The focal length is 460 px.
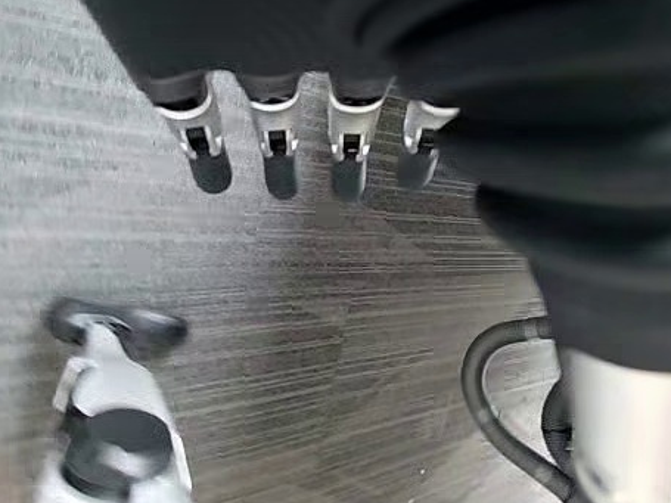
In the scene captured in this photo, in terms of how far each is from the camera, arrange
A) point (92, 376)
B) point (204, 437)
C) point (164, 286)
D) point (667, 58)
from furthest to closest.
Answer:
1. point (204, 437)
2. point (164, 286)
3. point (92, 376)
4. point (667, 58)

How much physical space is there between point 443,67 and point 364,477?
1304 mm

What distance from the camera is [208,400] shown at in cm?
83.8

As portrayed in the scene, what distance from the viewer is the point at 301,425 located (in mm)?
997

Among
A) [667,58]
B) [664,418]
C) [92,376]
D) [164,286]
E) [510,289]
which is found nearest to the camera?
[667,58]

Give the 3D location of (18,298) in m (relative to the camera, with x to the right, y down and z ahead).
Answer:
(-0.417, 0.062, 0.616)

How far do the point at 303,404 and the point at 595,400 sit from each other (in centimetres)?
94.9

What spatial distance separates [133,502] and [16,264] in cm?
37.5

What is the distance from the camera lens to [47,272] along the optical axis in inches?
24.50

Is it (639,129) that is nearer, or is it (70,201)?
(639,129)

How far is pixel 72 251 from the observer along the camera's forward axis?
2.059 ft

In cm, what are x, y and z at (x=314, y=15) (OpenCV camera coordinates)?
(-0.3, -3.5, 6.8)

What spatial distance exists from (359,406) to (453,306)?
0.328 meters

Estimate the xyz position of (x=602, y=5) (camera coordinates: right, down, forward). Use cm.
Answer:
(2.7, -2.5, 4.7)

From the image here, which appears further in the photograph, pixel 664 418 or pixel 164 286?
pixel 164 286

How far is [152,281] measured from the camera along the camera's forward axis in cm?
69.8

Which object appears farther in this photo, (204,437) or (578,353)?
(204,437)

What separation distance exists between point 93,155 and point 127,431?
358 mm

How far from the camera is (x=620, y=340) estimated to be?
6.6cm

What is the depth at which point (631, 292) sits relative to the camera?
6.1cm

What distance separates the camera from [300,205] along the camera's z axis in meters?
0.775

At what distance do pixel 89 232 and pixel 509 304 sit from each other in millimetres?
1017

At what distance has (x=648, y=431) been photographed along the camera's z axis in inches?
2.87
